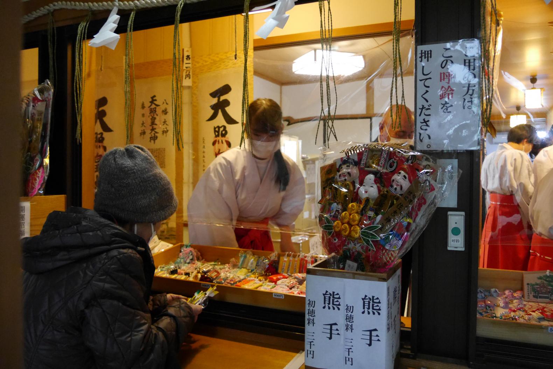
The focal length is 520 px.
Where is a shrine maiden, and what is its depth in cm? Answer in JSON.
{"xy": [249, 189], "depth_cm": 259.2}
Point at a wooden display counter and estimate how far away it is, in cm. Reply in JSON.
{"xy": [221, 288], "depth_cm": 217.4}
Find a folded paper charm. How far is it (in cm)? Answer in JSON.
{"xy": [107, 33], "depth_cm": 210.0}
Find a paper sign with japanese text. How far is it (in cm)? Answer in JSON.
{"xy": [448, 96], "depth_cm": 179.7}
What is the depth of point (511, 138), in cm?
196.0
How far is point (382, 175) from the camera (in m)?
1.640
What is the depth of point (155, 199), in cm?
177.7
